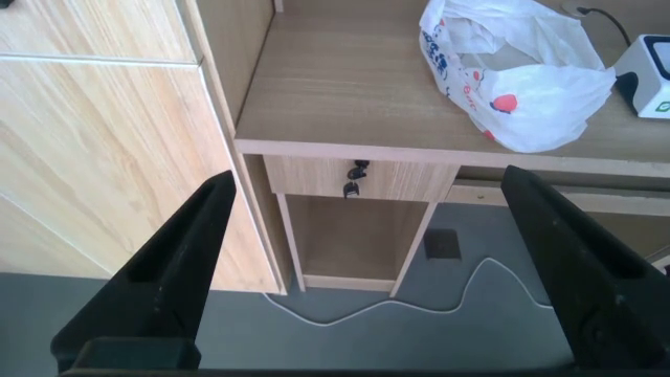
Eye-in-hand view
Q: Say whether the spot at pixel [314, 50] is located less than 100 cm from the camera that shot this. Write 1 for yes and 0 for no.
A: 1
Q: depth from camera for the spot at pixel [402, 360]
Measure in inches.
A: 37.3 in.
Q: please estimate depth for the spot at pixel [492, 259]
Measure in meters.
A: 1.081 m.
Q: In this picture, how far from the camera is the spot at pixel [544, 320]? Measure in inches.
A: 39.1 in.
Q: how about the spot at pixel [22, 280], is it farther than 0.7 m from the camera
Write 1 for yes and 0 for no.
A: 1
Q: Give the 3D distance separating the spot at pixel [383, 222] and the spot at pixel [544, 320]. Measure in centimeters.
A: 54.3 cm.
